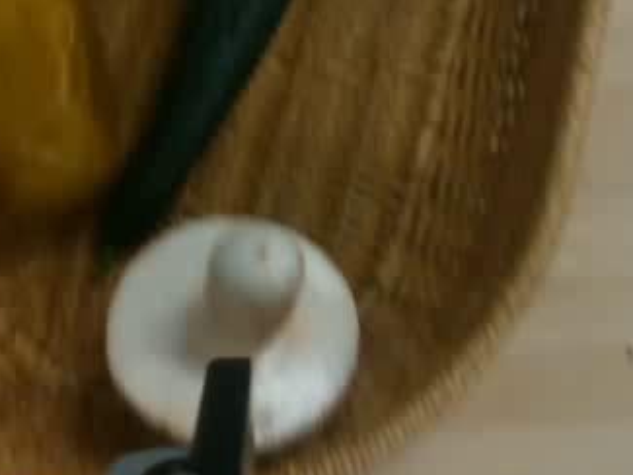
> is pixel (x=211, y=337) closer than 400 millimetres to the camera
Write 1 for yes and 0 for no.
1
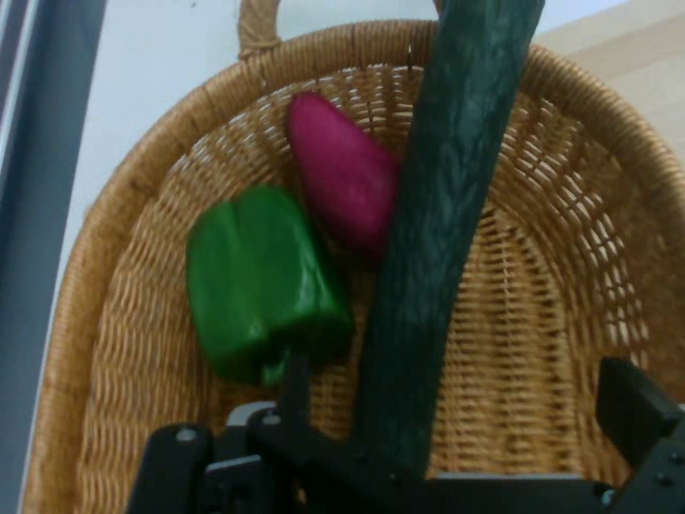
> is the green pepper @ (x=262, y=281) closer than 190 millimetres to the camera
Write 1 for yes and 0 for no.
0
